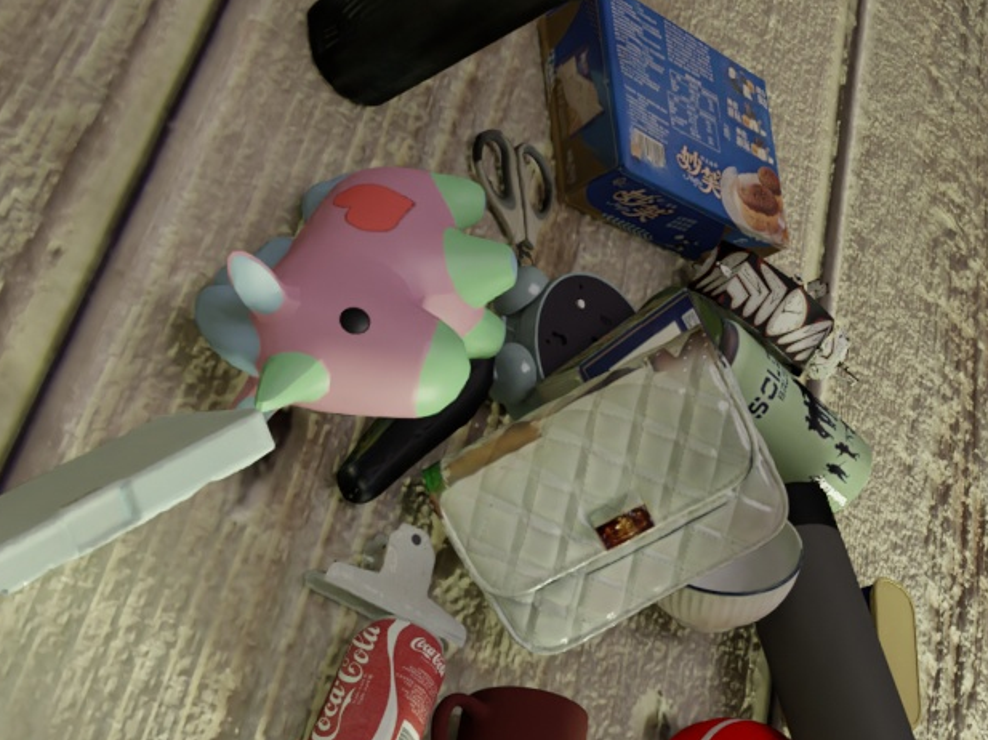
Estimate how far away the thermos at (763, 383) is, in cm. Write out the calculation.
Opposite edges: (660, 296), (858, 495)
Actual size parallel to the image plane ~ 21.5 cm
Size in the image = sqrt((858 - 660)**2 + (495 - 296)**2) = 281 px
Focal length ~ 1470 px
Depth = focal length * actual size / size in the image = 1470 * 21.5 / 281 = 112.5 cm
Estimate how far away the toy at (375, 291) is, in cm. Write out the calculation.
Opposite edges: (203, 287), (511, 287)
Actual size parallel to the image plane ~ 16.9 cm
Size in the image = 511 - 203 = 308 px
Depth = focal length * actual size / size in the image = 1470 * 16.9 / 308 = 80.7 cm
